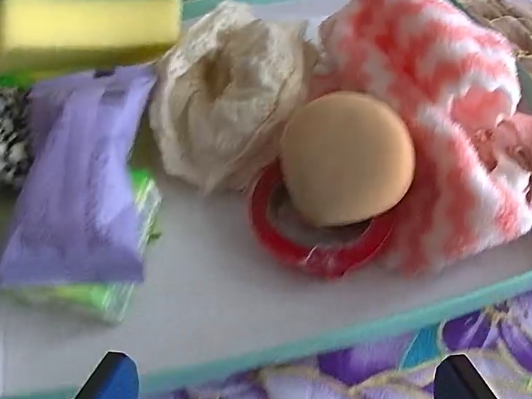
Question: If this image were displayed normally, would the tan round puff show up on the right or left half?
Answer: right

Question: If a crop box centered on the purple packet at column 79, row 197 were slid until it was centered on the tan round puff, would it slide left or right?
Answer: right

Question: To set a sponge in the same half of the image as the part of the pink-and-white fuzzy cloth at column 434, row 103, should the robot put it in the right or left half?
Answer: right

Question: If you cropped rows off the bottom of the photo one at a time, which of the purple packet at column 79, row 197 or the cream scrunchie would disappear first?
Answer: the purple packet

Question: Suppose a robot must pull the purple packet at column 79, row 197, not push it, so it ends up further off-centre in the image. Which side of the purple packet at column 79, row 197 should the gripper hold, left or right?
Answer: left

